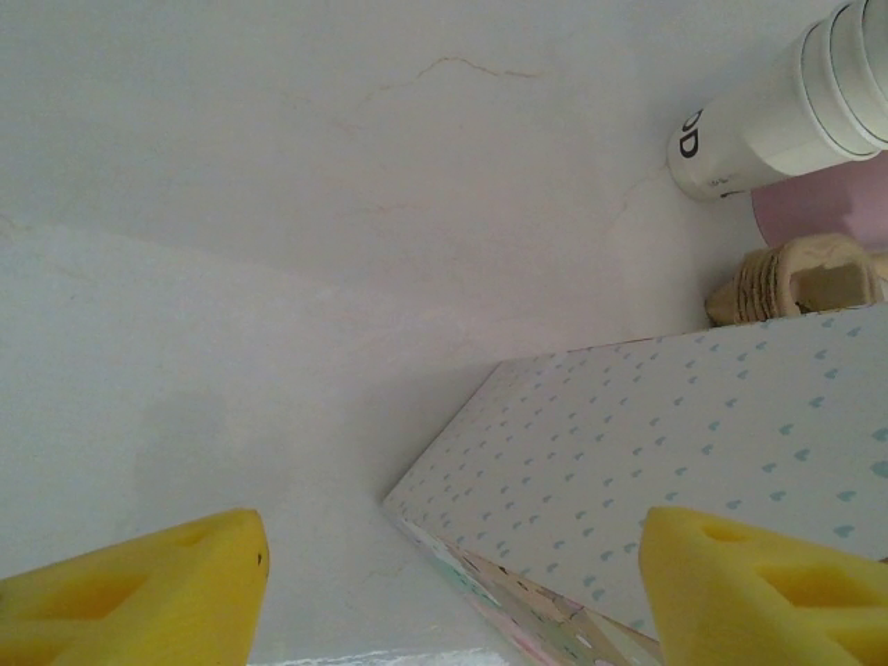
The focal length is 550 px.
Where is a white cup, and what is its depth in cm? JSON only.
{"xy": [756, 138], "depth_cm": 34.1}
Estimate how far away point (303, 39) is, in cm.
30.0
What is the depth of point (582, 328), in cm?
35.3
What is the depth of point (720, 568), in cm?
6.8
